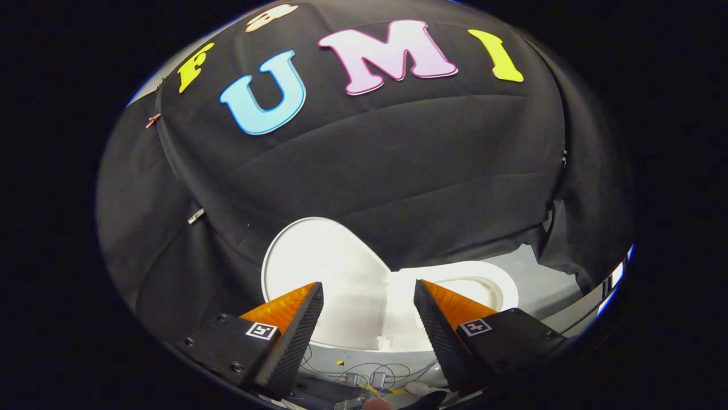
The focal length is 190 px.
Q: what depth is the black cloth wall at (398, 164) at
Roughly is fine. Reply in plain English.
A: The depth is 62 cm.
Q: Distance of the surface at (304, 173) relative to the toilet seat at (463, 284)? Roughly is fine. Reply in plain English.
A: I get 77 cm.
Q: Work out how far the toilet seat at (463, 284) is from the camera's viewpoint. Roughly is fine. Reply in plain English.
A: About 60 cm from the camera.
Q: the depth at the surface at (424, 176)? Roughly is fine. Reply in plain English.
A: The camera is 65 cm from the surface at (424, 176).
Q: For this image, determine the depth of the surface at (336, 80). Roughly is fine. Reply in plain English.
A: I'd say 42 cm.
